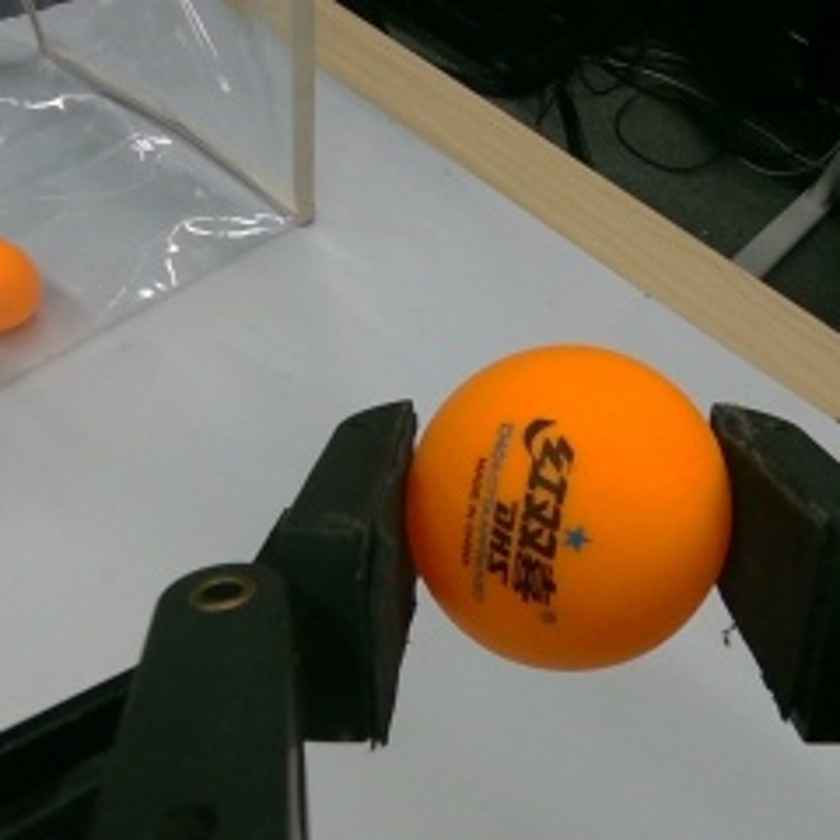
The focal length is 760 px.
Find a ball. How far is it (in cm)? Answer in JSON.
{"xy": [565, 505], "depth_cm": 6.9}
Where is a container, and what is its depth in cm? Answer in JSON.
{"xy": [180, 106], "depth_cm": 43.8}
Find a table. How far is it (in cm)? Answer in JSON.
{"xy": [110, 456], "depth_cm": 31.1}
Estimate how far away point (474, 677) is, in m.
0.291
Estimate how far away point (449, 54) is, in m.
1.687
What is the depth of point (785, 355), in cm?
46.6
